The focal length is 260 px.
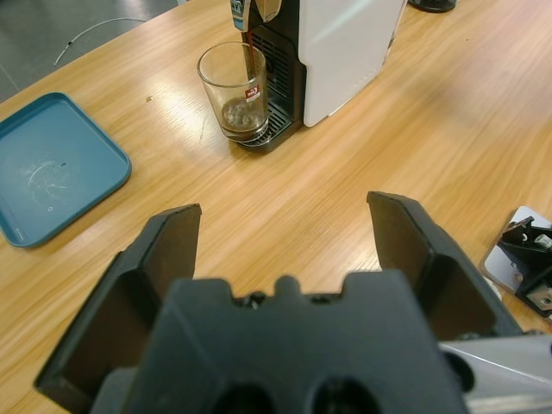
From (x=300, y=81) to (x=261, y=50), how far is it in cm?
5.5

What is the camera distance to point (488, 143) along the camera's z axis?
35.4 cm

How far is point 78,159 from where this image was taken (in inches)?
13.73

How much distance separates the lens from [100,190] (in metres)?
0.33

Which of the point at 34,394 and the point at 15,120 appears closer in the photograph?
the point at 34,394

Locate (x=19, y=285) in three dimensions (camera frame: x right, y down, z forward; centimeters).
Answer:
(-29.6, 7.0, 28.0)

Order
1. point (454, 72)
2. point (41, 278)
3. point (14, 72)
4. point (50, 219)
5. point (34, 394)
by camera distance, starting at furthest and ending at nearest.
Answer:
1. point (14, 72)
2. point (454, 72)
3. point (50, 219)
4. point (41, 278)
5. point (34, 394)

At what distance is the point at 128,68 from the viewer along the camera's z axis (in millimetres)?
428

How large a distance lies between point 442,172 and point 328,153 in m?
0.15

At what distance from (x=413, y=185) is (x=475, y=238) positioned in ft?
0.30

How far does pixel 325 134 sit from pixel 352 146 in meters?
0.04

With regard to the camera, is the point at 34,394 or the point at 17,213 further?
the point at 17,213

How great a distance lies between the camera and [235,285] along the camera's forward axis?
0.916 ft

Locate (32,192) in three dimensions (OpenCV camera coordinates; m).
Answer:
(-0.327, -0.041, 0.329)

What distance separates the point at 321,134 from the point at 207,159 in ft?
0.54

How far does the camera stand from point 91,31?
5.788 feet

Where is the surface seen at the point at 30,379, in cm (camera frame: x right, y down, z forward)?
(-24.9, 15.5, 24.2)

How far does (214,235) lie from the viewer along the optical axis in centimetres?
30.4

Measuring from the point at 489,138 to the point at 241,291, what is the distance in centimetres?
39.6

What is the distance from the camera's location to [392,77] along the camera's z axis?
0.41 m

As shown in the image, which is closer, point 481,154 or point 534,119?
point 481,154

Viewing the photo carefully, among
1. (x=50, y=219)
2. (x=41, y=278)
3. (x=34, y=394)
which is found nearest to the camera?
(x=34, y=394)

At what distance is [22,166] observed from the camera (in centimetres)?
34.6
